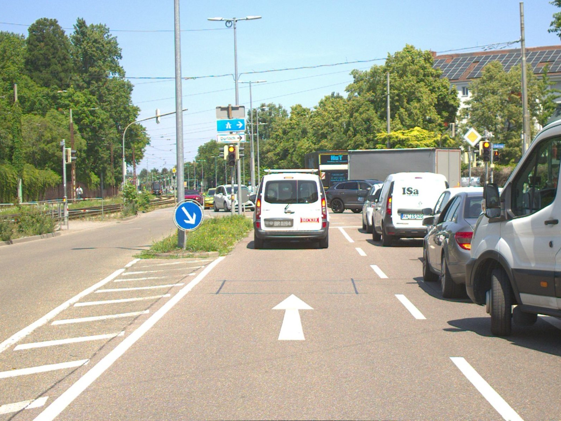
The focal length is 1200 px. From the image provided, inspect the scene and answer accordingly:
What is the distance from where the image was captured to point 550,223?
1120cm

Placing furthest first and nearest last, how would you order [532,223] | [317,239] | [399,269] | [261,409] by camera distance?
[317,239]
[399,269]
[532,223]
[261,409]

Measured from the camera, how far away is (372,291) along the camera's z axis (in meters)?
17.3

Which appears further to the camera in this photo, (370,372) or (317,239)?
(317,239)

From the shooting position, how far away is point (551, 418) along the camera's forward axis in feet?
26.1

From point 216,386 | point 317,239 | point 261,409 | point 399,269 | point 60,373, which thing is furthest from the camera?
point 317,239

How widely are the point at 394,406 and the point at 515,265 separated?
3825 mm

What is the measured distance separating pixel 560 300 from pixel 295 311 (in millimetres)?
4168

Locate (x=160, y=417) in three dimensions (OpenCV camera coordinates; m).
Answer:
(-0.78, 1.33, 7.78)

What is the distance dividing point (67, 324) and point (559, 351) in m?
5.29

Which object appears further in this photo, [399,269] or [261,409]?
[399,269]

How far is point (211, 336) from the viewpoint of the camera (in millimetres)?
12140

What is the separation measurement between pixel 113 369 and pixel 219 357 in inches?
41.3

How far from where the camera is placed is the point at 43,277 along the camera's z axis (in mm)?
20247

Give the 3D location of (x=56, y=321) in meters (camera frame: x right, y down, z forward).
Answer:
(-2.48, 1.22, 13.37)

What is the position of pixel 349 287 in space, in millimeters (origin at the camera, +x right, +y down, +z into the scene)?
(1024, 1136, 17917)

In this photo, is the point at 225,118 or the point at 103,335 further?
the point at 225,118

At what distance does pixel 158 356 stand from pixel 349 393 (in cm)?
244

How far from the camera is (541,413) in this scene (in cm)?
805

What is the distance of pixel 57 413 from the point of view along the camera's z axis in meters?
8.04

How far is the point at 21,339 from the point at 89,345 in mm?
865

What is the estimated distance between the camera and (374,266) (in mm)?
22445

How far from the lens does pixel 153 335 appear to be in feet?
39.7
